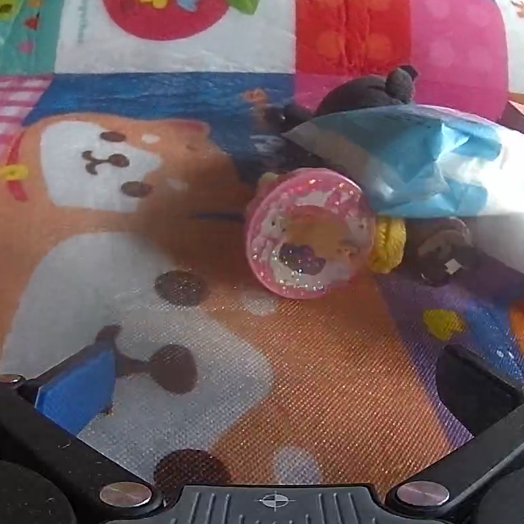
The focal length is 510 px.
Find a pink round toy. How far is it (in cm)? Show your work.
Position in the image: (306, 239)
Edge pixels: (247, 265), (363, 200)
Size in pixels = sqrt((363 - 247)**2 + (265 - 200)**2) = 133 px
True size ~ 5.4 cm
Depth = focal length * true size / size in pixels = 510 * 5.4 / 133 = 20.7 cm
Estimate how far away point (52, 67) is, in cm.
37.0
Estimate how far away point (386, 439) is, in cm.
16.0
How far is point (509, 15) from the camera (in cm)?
41.3
